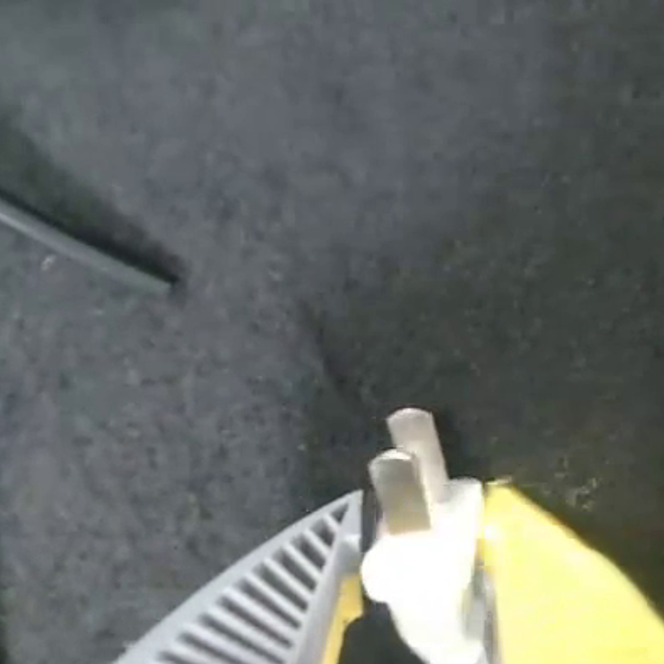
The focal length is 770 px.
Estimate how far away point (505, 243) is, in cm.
10.9
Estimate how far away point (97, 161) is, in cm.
10.6
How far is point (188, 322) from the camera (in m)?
0.11
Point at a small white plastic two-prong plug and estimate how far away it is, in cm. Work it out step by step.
Position in the image: (431, 607)
Opposite edges: (363, 580), (480, 572)
Size in pixels = √((480 - 363)² + (580 - 572)²) = 117 px
Actual size ≈ 1.7 cm
Depth = focal length · actual size / size in pixels = 770 · 1.7 / 117 = 11.2 cm
